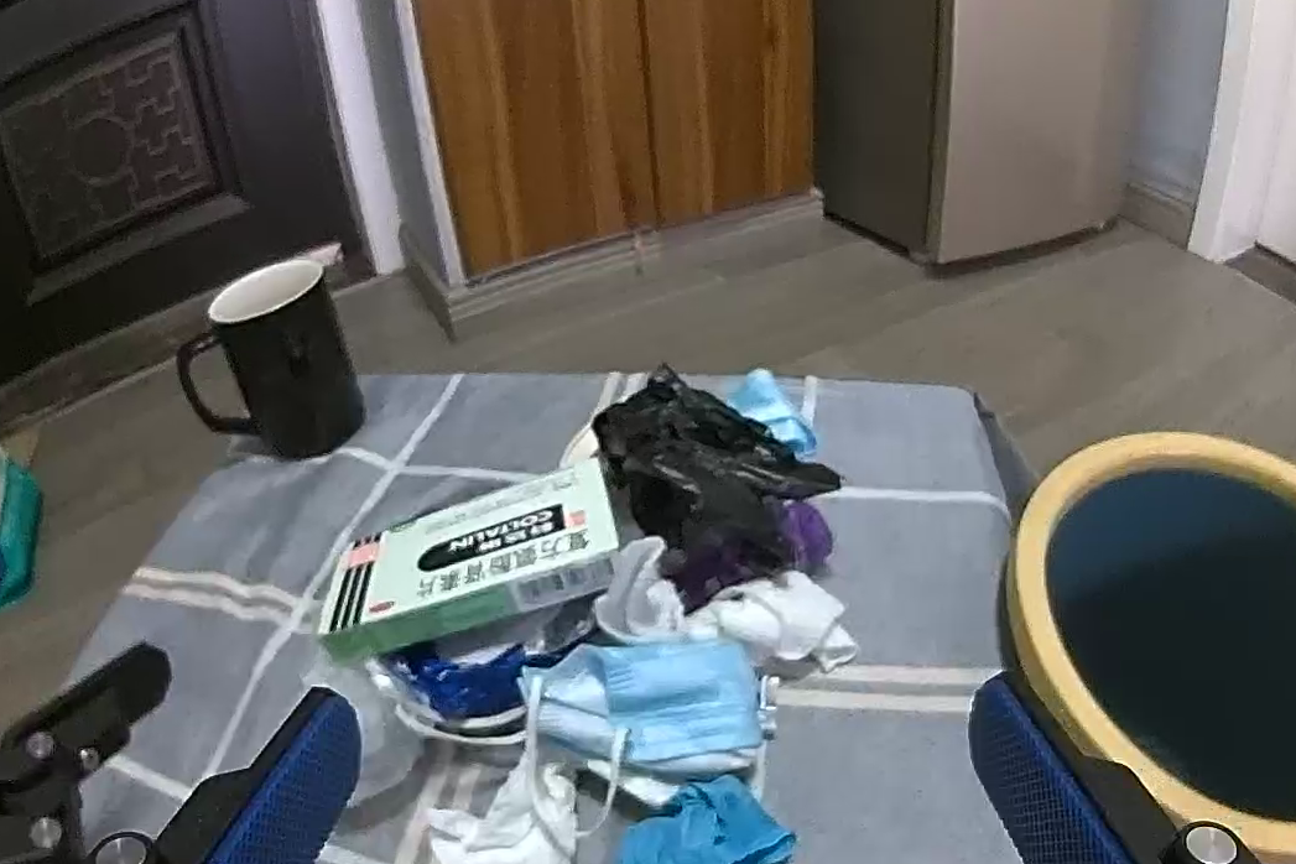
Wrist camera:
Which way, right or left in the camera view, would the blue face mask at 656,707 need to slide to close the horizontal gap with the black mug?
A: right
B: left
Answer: B: left
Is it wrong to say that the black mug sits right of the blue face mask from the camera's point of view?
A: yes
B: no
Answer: A: yes
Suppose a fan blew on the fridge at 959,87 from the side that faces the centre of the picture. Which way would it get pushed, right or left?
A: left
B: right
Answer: B: right
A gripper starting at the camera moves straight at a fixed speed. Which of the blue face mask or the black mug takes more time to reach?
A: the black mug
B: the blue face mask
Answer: A: the black mug
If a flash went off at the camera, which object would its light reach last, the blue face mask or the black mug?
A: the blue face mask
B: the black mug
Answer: B: the black mug
